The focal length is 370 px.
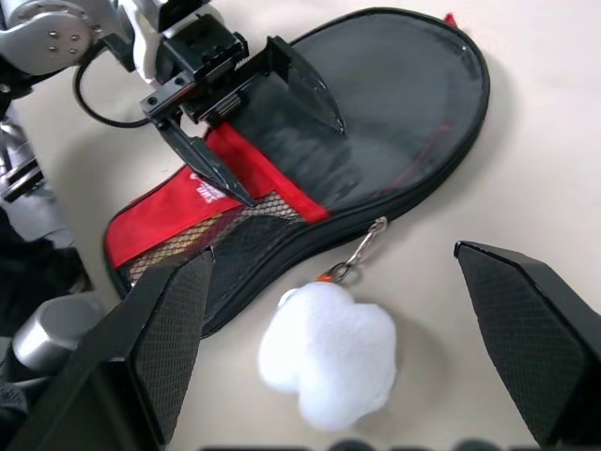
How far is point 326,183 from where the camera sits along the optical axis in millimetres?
224

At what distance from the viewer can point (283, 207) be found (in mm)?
222

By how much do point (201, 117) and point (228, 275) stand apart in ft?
0.354

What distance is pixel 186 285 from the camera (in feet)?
0.268

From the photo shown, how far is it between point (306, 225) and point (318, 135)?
7.0 cm

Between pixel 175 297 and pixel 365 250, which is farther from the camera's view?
pixel 365 250

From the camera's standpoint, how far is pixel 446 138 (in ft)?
0.728

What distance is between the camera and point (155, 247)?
0.237m

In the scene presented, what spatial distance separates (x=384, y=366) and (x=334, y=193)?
0.322 feet

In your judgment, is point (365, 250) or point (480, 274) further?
point (365, 250)

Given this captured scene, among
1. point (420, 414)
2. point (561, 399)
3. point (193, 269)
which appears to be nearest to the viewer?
point (561, 399)

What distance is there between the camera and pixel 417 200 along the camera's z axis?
8.51 inches

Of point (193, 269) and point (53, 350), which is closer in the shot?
point (193, 269)

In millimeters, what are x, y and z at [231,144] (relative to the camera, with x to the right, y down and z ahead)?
(-44, -56, 255)

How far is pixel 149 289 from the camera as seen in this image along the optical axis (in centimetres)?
7.2

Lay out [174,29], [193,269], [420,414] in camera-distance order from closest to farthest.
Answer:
[193,269]
[420,414]
[174,29]

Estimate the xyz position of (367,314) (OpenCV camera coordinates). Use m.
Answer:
(0.037, 0.046, 0.192)

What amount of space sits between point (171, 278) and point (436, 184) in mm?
181

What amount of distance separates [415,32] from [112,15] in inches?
8.36

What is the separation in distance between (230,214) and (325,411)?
0.123 metres

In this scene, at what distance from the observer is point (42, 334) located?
34.8 cm

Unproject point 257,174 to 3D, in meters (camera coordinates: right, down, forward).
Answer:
(-0.024, -0.033, 0.239)

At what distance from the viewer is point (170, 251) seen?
233 millimetres
